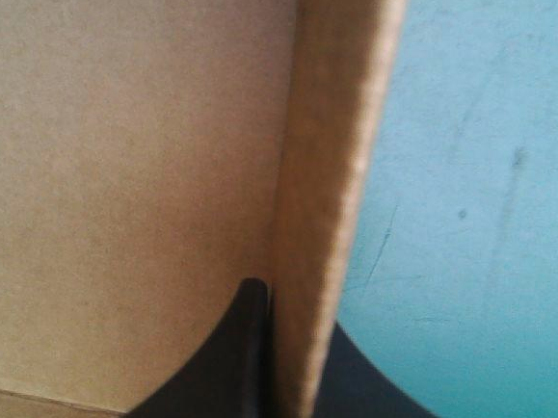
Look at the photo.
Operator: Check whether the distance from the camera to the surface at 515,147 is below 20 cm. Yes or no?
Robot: no
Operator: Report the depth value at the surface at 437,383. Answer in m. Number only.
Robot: 0.247
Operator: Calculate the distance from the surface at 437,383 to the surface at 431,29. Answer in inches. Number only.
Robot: 6.9
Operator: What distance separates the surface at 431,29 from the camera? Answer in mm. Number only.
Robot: 232
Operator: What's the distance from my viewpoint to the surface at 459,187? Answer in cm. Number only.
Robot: 23.8
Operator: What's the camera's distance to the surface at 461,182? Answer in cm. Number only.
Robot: 23.8
